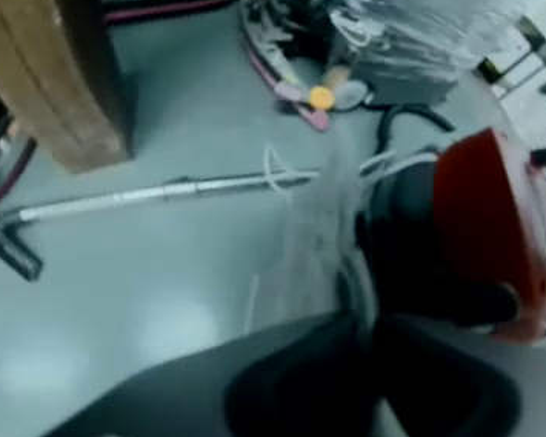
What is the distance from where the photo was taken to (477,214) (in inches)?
4.25

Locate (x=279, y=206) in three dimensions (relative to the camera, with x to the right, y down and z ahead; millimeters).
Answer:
(12, -25, 512)

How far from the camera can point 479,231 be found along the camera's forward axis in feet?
0.34

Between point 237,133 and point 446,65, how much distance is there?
638 mm

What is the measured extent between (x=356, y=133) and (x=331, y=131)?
0.268 ft

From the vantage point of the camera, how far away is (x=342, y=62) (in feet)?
1.60

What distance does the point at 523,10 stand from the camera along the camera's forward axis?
24.1cm

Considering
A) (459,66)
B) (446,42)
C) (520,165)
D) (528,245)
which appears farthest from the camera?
(459,66)

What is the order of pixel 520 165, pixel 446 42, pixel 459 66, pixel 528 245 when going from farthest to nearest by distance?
pixel 459 66 → pixel 446 42 → pixel 520 165 → pixel 528 245

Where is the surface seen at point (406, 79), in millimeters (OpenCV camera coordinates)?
(359, -410, 521)

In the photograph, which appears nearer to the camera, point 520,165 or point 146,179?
point 520,165

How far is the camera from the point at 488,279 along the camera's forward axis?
0.10m

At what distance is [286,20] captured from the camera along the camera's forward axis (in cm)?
52.7

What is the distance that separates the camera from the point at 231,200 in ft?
1.65

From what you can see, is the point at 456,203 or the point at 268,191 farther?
the point at 268,191

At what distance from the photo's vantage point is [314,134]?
1.946ft

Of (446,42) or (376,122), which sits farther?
(376,122)

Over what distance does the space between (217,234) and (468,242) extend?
43.5 centimetres

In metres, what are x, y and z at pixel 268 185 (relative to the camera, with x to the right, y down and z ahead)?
(-0.011, -0.072, 0.520)

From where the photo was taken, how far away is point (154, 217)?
1.557ft

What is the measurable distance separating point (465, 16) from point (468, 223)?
588 mm

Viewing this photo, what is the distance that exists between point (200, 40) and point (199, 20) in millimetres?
118

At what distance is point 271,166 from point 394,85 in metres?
0.43
